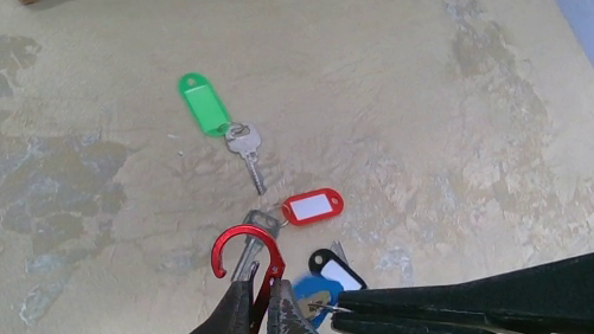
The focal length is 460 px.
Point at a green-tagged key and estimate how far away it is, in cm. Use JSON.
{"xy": [196, 90], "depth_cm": 31.3}
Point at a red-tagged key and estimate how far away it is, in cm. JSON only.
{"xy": [307, 209], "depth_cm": 32.0}
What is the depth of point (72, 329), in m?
0.26
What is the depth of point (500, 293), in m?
0.11
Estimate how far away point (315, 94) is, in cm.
35.1
